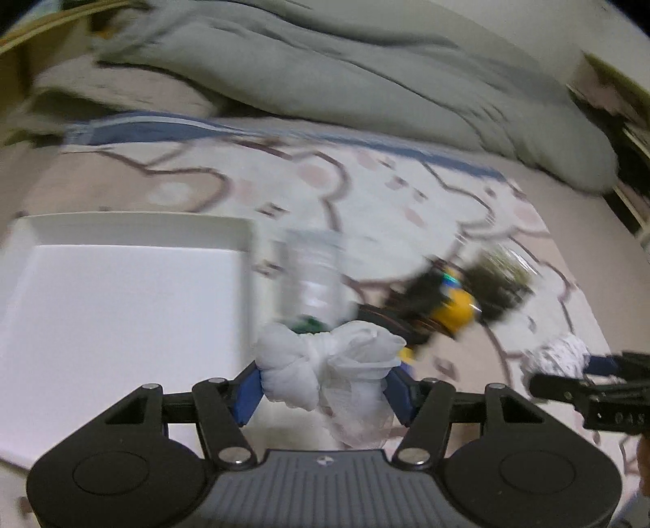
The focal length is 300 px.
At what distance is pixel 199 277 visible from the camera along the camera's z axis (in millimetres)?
313

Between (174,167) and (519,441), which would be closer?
(519,441)

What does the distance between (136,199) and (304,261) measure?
10.51 inches

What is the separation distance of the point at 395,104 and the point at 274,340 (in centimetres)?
68.1

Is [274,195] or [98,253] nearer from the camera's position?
[98,253]

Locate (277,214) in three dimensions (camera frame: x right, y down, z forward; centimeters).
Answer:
(-6.4, -11.1, 39.6)

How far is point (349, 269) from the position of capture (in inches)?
14.30

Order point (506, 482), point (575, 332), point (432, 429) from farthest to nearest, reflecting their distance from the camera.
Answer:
point (575, 332), point (432, 429), point (506, 482)

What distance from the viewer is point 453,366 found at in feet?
1.023

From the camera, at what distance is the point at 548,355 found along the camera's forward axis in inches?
7.24

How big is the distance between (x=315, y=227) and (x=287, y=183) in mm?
91

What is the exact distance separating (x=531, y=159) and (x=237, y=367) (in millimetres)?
1013

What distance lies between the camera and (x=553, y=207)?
0.647 m

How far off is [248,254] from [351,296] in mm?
124

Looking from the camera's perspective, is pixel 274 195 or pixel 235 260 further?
pixel 274 195

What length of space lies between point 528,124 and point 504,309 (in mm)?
756

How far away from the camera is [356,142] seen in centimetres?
51.3

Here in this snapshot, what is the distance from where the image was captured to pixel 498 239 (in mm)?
474

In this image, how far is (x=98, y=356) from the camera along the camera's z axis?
22.7 centimetres

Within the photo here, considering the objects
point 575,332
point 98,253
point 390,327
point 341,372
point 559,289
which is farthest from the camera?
point 559,289

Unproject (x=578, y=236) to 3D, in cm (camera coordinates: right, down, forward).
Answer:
(69.0, -16.4, 60.0)

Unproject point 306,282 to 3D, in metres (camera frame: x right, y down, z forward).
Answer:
(-0.019, -0.015, 0.314)

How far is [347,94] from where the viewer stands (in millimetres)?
562
